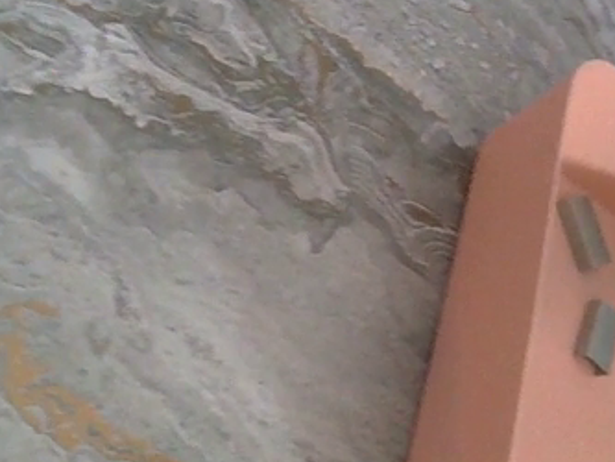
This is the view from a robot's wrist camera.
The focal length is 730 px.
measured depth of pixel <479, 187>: 22.4 centimeters
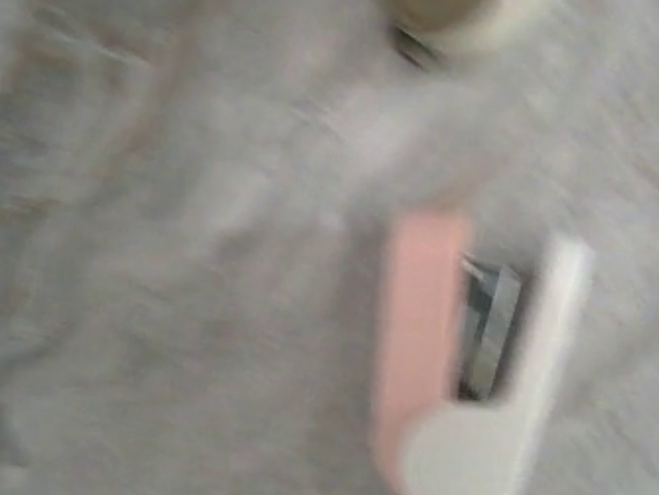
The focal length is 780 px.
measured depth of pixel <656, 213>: 17.9 centimeters
